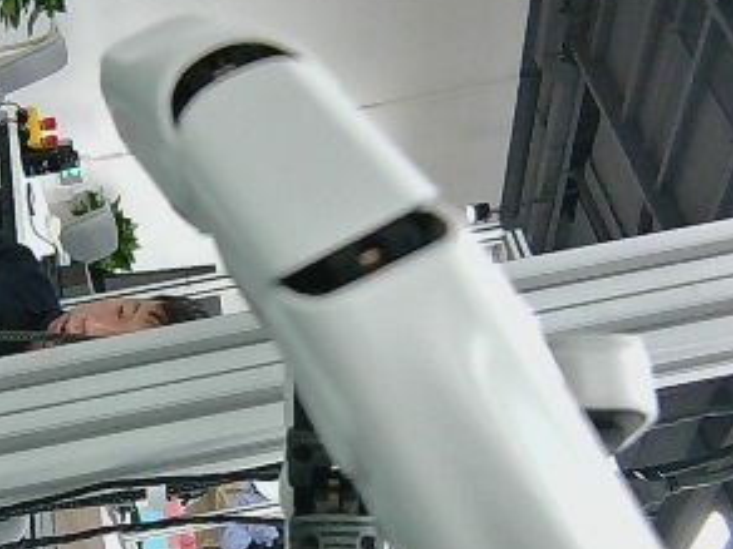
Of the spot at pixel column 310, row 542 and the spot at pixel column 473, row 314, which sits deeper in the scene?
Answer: The spot at pixel column 310, row 542.
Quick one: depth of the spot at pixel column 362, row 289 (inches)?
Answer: 3.1 inches.
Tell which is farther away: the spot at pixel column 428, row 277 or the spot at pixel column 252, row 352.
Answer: The spot at pixel column 252, row 352.
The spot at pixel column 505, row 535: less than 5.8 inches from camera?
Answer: Yep.
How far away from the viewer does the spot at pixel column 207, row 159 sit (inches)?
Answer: 3.3 inches.
